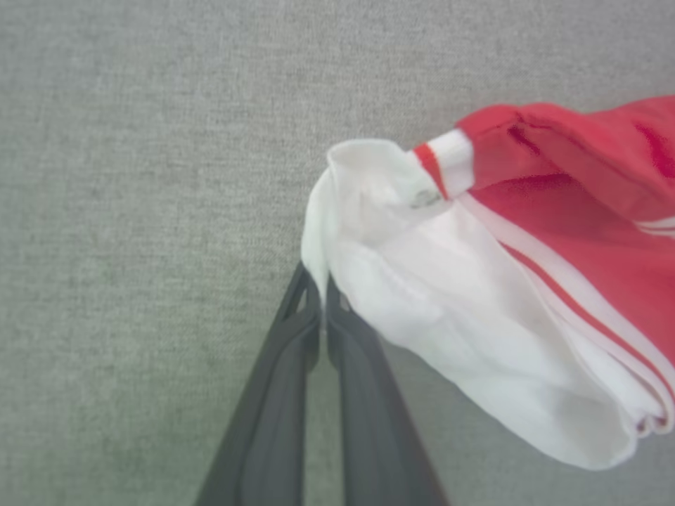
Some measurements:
what depth is the point at 125,423 at
Roughly is fine. Spell it out.
Eleven centimetres
The point at 82,121 — depth? Roughly is fine. Spell it out.
Twelve centimetres
What distance separates the point at 37,401 from the camera? Roughly is fine. Spell it out.
Eleven centimetres
If I'm looking through this camera, how far away is the point at 70,192? Roughly is fine. Spell it out.
Twelve centimetres
How far is the point at 37,401 from the point at 70,192? Roughly is fine. Spell it out.
Seven centimetres
At what distance from the camera does the point at 256,221 appear? Roughly is fine. Spell it out.
Twelve centimetres
